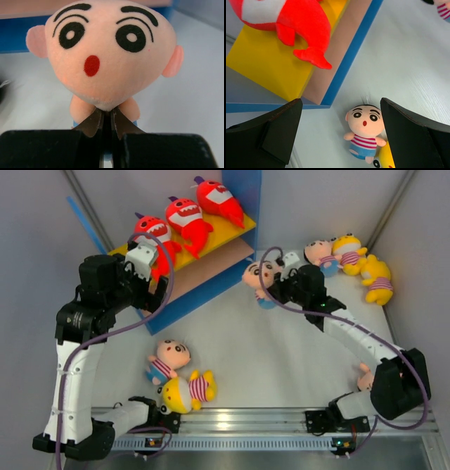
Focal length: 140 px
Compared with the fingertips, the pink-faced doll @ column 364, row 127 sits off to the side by 69 millimetres to the right.
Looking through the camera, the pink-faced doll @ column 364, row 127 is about 394 millimetres away.
